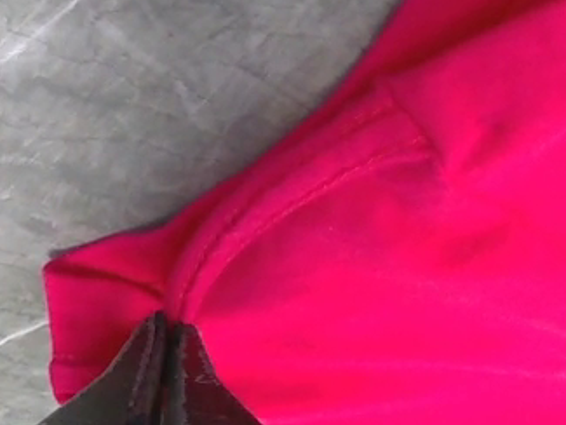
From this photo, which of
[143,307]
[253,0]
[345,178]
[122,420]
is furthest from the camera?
[143,307]

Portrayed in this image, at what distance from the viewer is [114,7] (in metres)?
0.114

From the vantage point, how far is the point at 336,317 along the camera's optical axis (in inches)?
7.00

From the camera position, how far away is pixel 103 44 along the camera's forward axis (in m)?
0.118

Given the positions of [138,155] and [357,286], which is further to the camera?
[357,286]

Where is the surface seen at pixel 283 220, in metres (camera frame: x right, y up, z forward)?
(0.000, -0.002, 0.151)

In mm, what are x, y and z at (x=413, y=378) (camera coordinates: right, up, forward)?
(38, -48, 201)

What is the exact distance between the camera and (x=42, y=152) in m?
0.132

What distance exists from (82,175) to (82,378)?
0.222 feet

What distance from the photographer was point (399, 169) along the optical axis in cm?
14.3

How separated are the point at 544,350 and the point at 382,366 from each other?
0.045 meters

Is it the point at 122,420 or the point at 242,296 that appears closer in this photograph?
the point at 122,420

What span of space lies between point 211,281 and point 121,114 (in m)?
0.048

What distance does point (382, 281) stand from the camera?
0.554 feet

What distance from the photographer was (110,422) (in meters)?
0.085

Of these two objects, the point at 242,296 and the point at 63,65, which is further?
the point at 242,296

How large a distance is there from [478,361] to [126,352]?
11.7cm

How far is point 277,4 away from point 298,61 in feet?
0.040

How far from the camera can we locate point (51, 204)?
141mm

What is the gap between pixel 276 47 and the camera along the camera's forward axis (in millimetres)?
124

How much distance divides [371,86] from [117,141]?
0.164ft

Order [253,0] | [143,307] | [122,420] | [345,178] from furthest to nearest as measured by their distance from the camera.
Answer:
1. [143,307]
2. [345,178]
3. [253,0]
4. [122,420]

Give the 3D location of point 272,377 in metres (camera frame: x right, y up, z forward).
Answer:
(-0.003, -0.046, 0.191)
